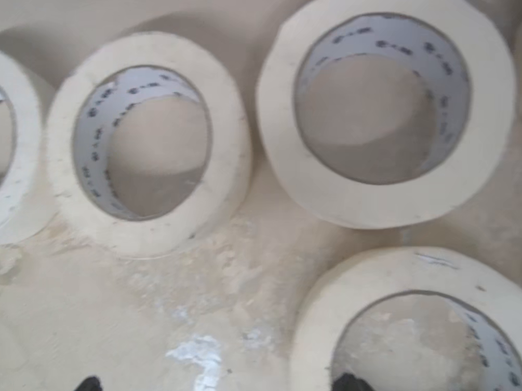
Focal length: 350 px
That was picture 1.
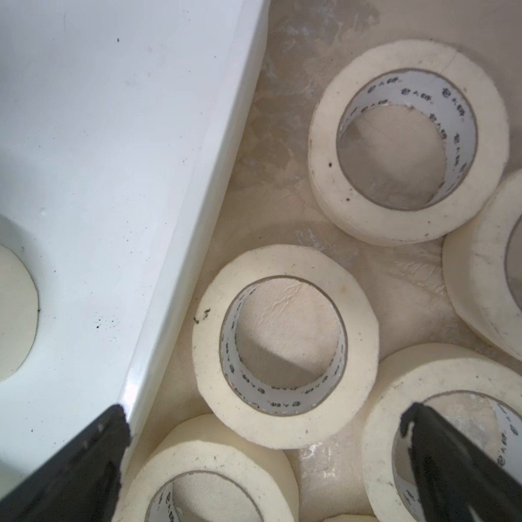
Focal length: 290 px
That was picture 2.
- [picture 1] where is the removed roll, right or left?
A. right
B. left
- B.
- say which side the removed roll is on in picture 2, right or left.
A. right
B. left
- A.
